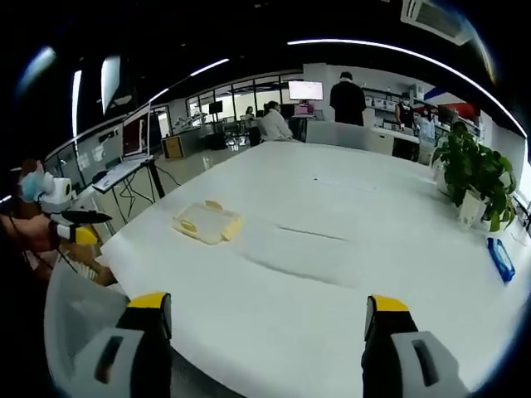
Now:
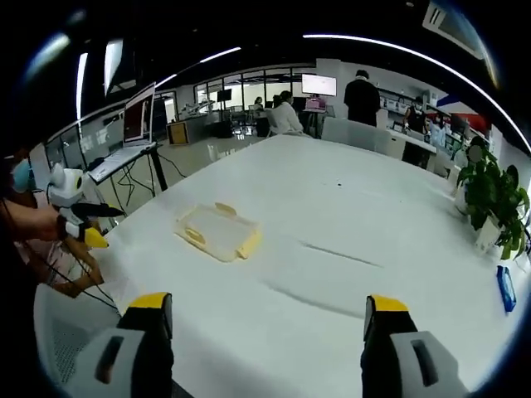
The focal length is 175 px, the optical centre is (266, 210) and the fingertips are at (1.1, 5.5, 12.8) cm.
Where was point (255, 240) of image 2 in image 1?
[237, 226]
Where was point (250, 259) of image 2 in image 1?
[233, 241]
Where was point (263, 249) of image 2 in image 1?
[245, 232]
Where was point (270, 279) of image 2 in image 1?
[250, 255]
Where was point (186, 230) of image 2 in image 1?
[181, 223]
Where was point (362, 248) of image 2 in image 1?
[337, 228]
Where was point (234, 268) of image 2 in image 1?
[219, 249]
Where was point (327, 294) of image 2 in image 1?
[302, 264]
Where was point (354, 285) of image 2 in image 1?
[329, 257]
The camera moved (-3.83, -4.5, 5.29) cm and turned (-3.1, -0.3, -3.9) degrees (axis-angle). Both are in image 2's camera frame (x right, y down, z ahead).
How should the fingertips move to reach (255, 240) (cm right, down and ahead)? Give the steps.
Same point in image 1: (237, 226)
Lens distortion: small
With the camera's turn undone = (237, 226) rotated by (3.1, 0.3, 3.9) degrees = (237, 215)
Parallax in y = 215 - 240 = -25 px
Pixels from centre = 215 - 210 = 5 px
Depth = (focal length × move down - pixels from centre × move ahead) / parallax = (175 × (-4.5) - 5 × 5.29) / (-25) = (-787.5 - 26.45) / (-25) = -813.95 / (-25) = 32.6 cm
Right of the camera = (x - centre x) × depth / focal length = (255 - 266) × 32.6 / 175 = -2.0 cm
Down from the camera = (y - centre y) × depth / focal length = (240 - 210) × 32.6 / 175 = 5.6 cm
Offset = (right, down, depth) - fingertips = (-2.0, 5.6, 32.6) - (1.1, 5.5, 12.8) = (-3.1, 0.1, 19.8) cm
Between the fingers? no
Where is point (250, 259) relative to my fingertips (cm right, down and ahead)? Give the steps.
Same point in image 1: (233, 241)
Lens distortion: small
With the camera's turn undone = (233, 241) rotated by (3.1, 0.3, 3.9) degrees = (233, 229)
Parallax in y = 229 - 259 = -30 px
Pixels from centre = 229 - 210 = 19 px
Depth = (focal length × move down - pixels from centre × move ahead) / parallax = (175 × (-4.5) - 19 × 5.29) / (-30) = (-787.5 - 100.51) / (-30) = -888.01 / (-30) = 29.6 cm
Right of the camera ≈ -2.7 cm
Down from the camera ≈ 8.6 cm
Offset = (right, down, depth) - fingertips = (-2.7, 8.6, 29.6) - (1.1, 5.5, 12.8) = (-3.8, 3.1, 16.8) cm
Between the fingers? no
